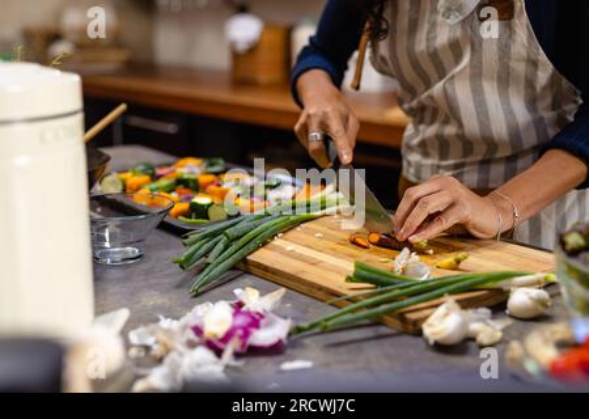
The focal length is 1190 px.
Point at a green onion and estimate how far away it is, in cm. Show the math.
Pixel: (420, 299)
Edge pixels: (321, 327), (525, 273)
Apparent span = √((525 − 321)² + (327 − 273)²) = 211 px
True span ≈ 24.4 cm
Distance from the camera = focal length × true span / apparent span = 1190 × 24.4 / 211 = 137.6 cm
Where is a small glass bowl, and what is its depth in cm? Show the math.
Pixel: (124, 224)
Edge pixels: (93, 254), (160, 195)
Apparent span = √((160 − 93)² + (254 − 195)²) = 89 px
True span ≈ 11.8 cm
Distance from the camera = focal length × true span / apparent span = 1190 × 11.8 / 89 = 157.8 cm
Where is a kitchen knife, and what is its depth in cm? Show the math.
Pixel: (360, 185)
Edge pixels: (325, 139), (386, 232)
Apparent span = √((386 − 325)² + (232 − 139)²) = 111 px
True span ≈ 15.4 cm
Distance from the camera = focal length × true span / apparent span = 1190 × 15.4 / 111 = 165.1 cm
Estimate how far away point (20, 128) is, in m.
1.154
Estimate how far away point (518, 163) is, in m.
1.867
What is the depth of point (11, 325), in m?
1.189
